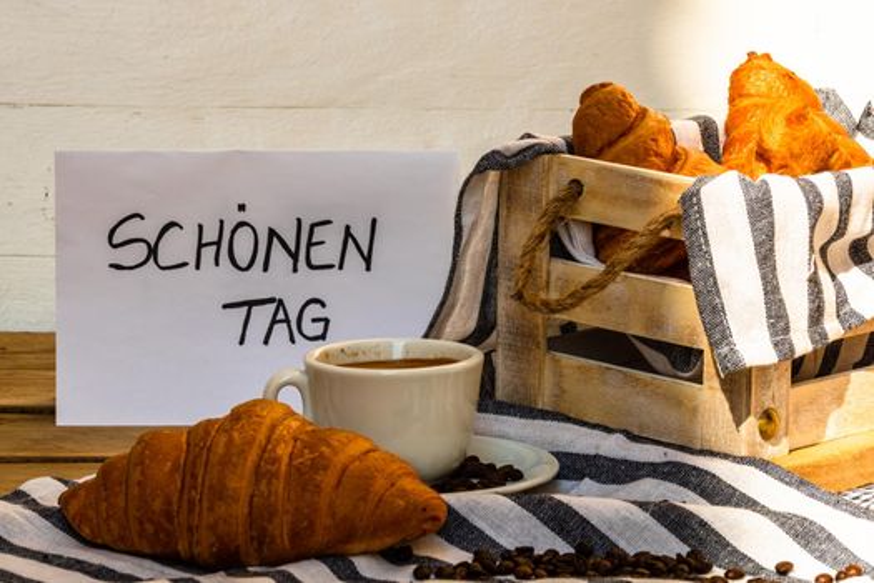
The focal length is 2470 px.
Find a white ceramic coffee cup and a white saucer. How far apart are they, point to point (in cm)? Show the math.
White ceramic coffee cup: pixel (393, 397), depth: about 134.4 cm
White saucer: pixel (518, 458), depth: about 142.1 cm
Gap across the image: about 8.0 cm
Depth gap = 142.1 - 134.4 = 7.7 cm
Straight-line distance = sqrt(gap across the image^2 + depth gap^2) = sqrt(8.0^2 + 7.7^2) = 11.1 cm
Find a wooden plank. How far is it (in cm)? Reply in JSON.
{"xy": [510, 310], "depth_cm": 155.1}
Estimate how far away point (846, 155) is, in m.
1.49
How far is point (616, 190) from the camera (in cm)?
145.9
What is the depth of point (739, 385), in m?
1.41
